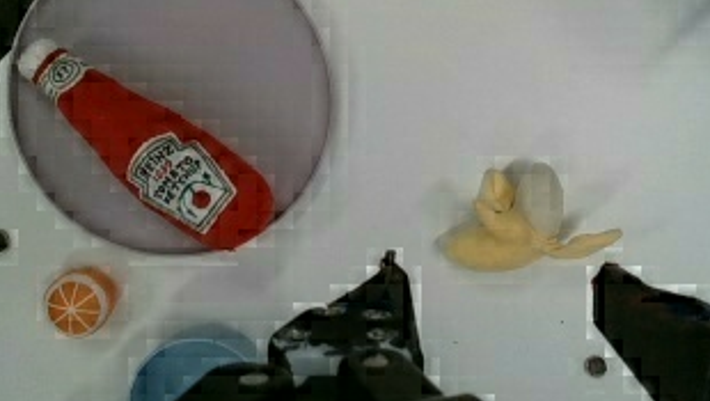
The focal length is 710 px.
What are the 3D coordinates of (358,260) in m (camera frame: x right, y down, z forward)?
(0.003, 0.047, 0.565)

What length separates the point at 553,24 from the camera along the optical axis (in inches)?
21.88

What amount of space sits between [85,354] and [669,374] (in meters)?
0.52

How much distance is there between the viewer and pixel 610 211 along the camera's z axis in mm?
559

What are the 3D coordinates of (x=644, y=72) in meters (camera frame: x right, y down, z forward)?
(0.230, -0.102, 0.555)

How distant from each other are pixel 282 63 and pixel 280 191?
0.332ft

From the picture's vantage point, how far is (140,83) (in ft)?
1.81

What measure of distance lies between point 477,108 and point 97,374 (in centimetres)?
36.8

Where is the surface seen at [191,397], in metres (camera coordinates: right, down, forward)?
(-0.023, 0.028, 0.102)

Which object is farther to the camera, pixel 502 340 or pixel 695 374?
pixel 502 340

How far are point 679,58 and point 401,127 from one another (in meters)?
0.23

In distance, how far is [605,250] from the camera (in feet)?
1.84

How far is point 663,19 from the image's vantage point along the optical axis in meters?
0.55

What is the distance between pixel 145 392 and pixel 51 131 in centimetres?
21.5

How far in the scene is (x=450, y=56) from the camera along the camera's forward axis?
0.56 meters

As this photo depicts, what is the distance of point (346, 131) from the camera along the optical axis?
559 mm

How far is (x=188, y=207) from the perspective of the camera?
1.612 feet

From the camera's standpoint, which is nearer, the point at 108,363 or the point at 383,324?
the point at 383,324

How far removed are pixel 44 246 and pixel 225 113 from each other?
0.18 meters

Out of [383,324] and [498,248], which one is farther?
[498,248]

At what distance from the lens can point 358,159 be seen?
1.840ft
